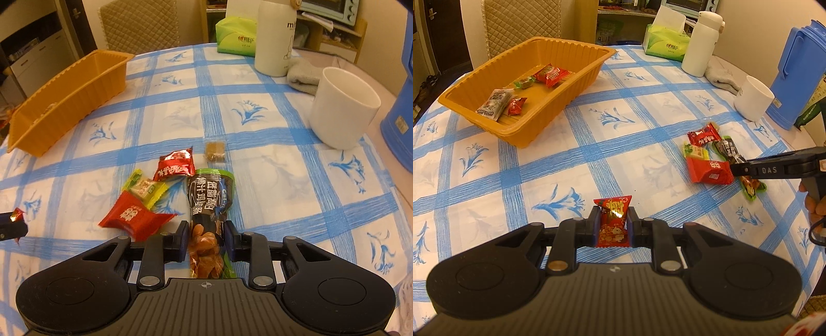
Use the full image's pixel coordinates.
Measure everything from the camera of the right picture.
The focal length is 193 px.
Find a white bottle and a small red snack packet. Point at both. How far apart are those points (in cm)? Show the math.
White bottle: at (700, 43), depth ≈ 37.2 cm
Small red snack packet: at (613, 218), depth ≈ 14.1 cm
Difference in the image plane ≈ 39.8 cm
Depth difference = 37.2 - 14.1 = 23.1 cm
Straight-line distance = √(difference in the image plane² + depth difference²) = √(39.8² + 23.1²) = 46.0 cm
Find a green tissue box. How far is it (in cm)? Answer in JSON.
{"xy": [664, 43], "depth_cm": 44.6}
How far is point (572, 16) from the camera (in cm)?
95.4
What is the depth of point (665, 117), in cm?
31.6
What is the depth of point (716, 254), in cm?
6.1
